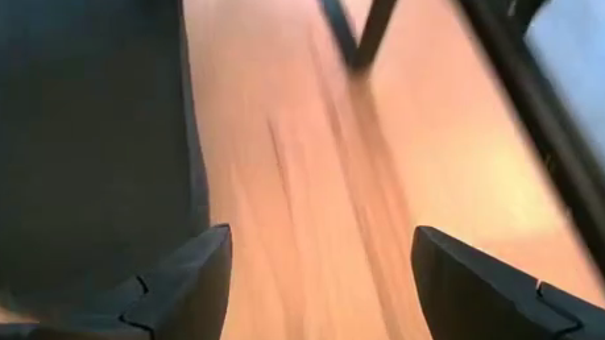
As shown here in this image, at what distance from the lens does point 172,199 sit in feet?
0.53

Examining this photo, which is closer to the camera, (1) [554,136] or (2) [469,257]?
(2) [469,257]

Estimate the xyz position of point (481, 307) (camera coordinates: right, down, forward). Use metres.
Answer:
(0.032, 0.024, 0.077)

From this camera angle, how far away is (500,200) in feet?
0.60

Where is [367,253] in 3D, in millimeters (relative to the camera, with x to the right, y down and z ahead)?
(25, 32, 166)

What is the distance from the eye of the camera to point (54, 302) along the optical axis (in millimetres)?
138

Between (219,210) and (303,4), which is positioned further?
(303,4)

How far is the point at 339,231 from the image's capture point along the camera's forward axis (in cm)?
16.9

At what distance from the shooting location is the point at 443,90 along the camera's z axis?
21.2cm

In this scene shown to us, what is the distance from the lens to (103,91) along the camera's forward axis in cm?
16.8

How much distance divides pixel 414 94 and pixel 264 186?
8.9cm

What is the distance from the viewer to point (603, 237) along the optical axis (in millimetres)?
173

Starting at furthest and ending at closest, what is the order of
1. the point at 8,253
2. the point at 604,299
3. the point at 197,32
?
the point at 197,32
the point at 604,299
the point at 8,253

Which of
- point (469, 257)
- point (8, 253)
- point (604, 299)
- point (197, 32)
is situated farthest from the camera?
point (197, 32)

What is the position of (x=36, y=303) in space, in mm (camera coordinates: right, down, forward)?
(-89, 45, 137)

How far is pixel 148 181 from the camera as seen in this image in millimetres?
160

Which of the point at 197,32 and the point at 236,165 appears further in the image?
the point at 197,32

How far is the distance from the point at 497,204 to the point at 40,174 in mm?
182

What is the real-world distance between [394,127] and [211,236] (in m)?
0.12

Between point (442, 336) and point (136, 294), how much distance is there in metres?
0.06

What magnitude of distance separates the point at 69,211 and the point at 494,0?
234mm

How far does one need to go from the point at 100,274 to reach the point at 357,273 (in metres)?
0.09

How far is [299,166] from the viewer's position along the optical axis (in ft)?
0.59
